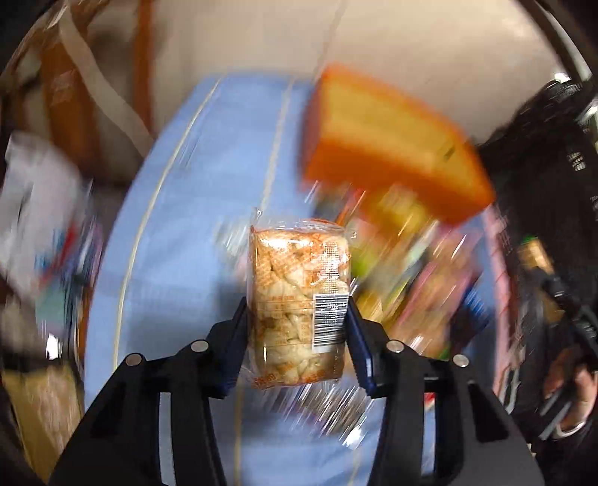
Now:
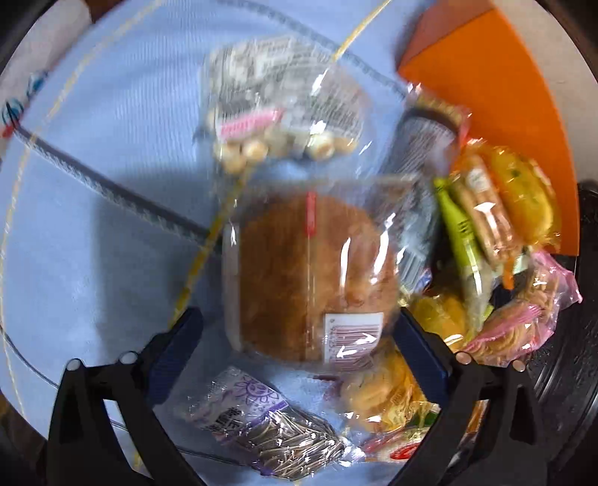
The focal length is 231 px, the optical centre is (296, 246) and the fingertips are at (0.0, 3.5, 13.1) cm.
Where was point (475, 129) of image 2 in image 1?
[359, 185]
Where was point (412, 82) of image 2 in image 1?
[315, 182]
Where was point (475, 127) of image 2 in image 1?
[359, 184]
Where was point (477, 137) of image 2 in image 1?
[362, 191]
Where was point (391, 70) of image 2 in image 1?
[297, 186]
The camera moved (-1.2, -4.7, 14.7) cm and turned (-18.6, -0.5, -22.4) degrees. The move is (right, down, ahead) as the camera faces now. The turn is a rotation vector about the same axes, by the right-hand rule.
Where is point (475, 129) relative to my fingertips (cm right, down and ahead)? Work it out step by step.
In image 1: (359, 185)
Lens distortion: too large to triangulate
Estimated depth: about 13.7 cm
Right of the camera: about 15.7 cm
Down from the camera: about -10.3 cm
Offset = (right, down, depth) - fingertips = (15.7, -10.3, 13.7) - (0.0, 3.5, 13.1) = (15.7, -13.8, 0.6) cm
Between the fingers? no
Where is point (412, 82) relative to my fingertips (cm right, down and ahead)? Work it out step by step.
In image 1: (315, 182)
Lens distortion: too large to triangulate
Estimated depth: about 13.8 cm
Right of the camera: about 9.7 cm
Down from the camera: about -13.7 cm
Offset = (right, down, depth) - fingertips = (9.7, -13.7, 13.8) - (0.0, 3.5, 13.1) = (9.7, -17.2, 0.7) cm
Between the fingers? no
